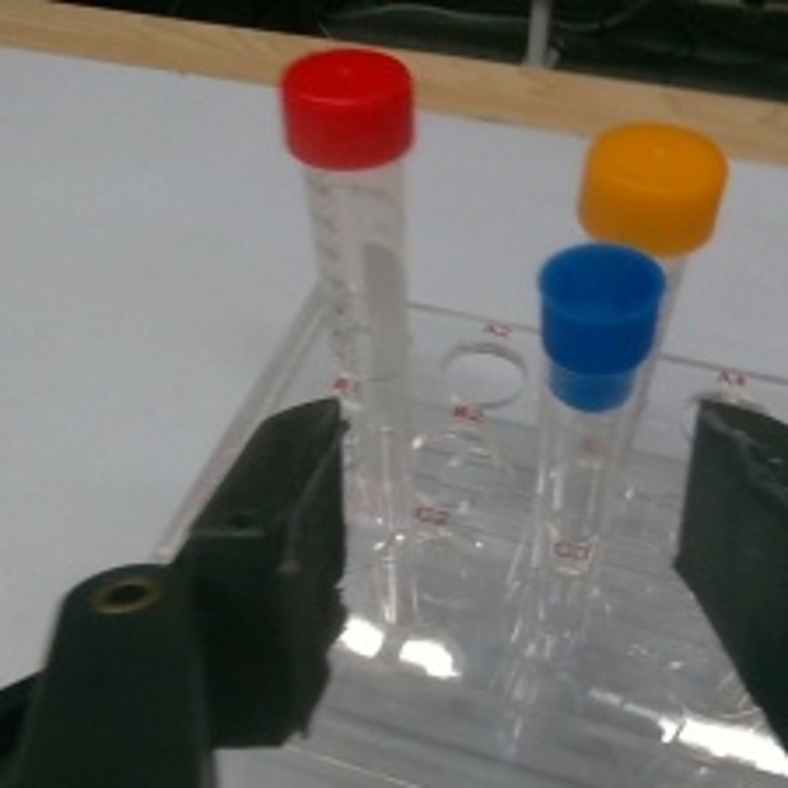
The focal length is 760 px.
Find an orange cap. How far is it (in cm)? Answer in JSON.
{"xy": [656, 166], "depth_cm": 10.8}
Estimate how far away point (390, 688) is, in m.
0.17
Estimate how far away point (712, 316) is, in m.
0.27
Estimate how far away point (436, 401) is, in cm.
15.2
